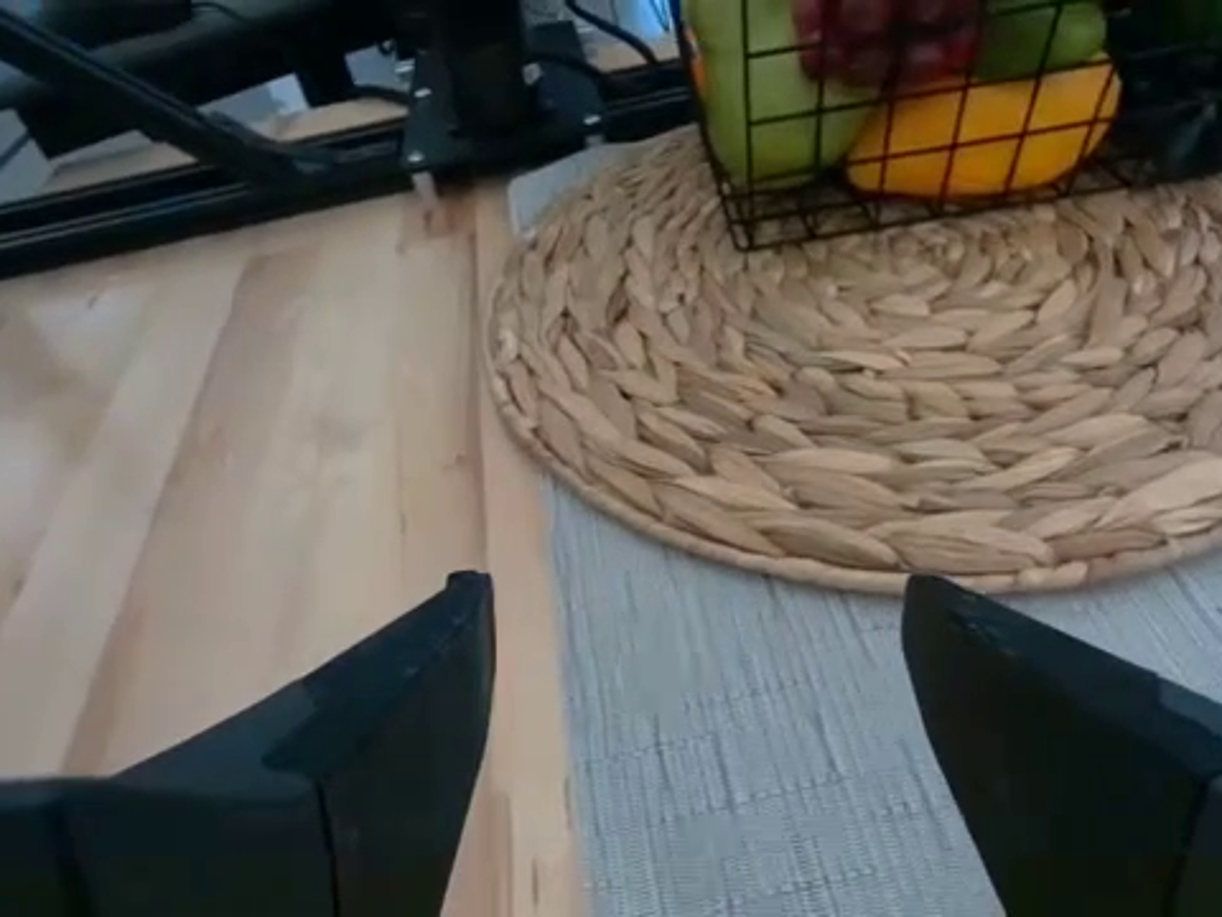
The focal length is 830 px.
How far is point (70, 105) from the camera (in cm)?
62.0
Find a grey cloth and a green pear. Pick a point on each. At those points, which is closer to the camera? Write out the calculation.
Grey cloth: at (759, 793), depth: about 21.8 cm
Green pear: at (1065, 49), depth: about 31.3 cm
Comparison: 21.8 < 31.3
Closer to the camera: grey cloth
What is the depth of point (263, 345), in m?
0.413
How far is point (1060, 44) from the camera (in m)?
0.312
